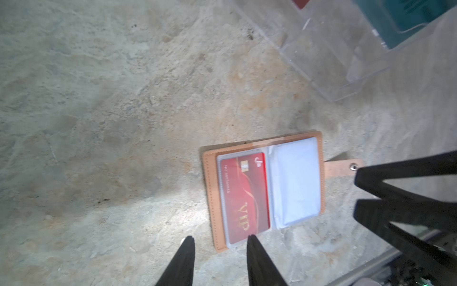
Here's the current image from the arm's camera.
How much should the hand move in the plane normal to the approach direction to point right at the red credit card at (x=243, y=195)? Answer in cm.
right by 2.8 and down by 3.7

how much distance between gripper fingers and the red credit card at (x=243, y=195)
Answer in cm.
9.4

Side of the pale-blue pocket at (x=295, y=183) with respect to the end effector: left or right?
right

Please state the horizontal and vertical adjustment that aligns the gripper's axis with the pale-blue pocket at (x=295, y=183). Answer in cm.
right by 9.7 and down by 3.7

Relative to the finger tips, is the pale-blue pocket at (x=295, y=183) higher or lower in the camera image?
higher

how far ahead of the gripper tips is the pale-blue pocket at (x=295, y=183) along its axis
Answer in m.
0.103

